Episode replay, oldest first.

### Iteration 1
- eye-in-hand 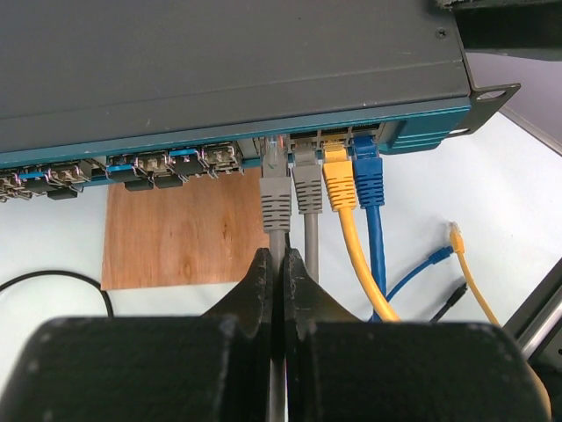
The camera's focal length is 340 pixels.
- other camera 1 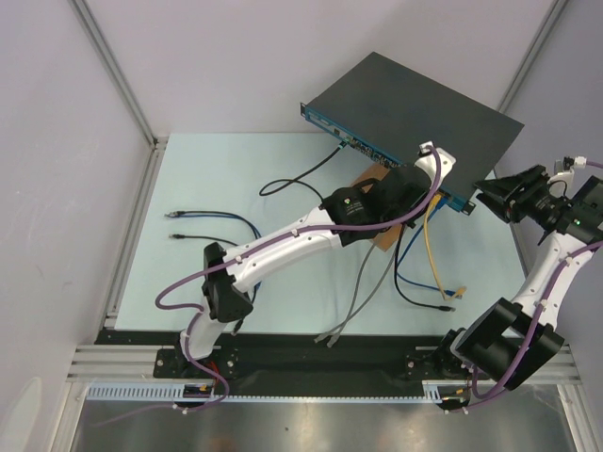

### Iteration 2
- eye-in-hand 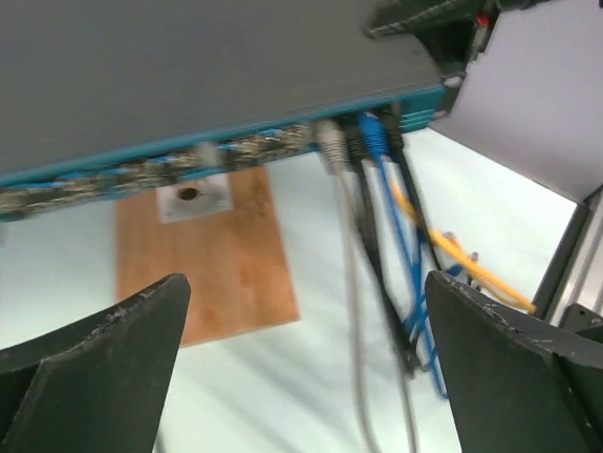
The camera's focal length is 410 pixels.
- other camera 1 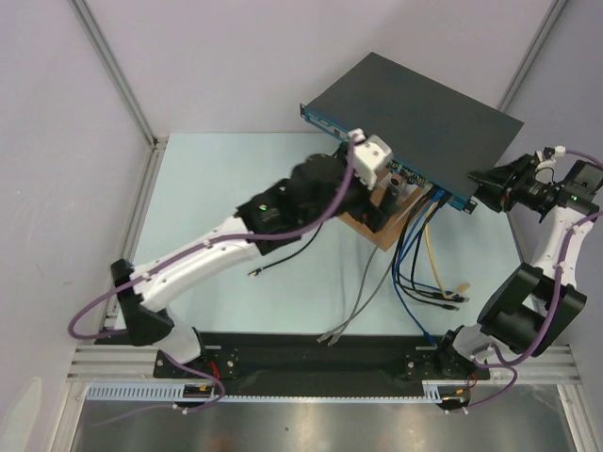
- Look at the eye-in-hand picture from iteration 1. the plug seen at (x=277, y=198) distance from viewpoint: 14.0 cm.
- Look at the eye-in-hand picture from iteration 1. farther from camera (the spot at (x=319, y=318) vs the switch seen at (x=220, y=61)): The switch seen at (x=220, y=61).
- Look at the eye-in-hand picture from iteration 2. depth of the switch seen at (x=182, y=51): 28.7 cm.
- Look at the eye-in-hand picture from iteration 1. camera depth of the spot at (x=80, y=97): 14.9 cm.
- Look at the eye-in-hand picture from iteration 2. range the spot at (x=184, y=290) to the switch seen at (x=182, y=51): 20.4 cm.
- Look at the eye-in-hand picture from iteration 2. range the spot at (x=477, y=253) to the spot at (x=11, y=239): 63.8 cm.
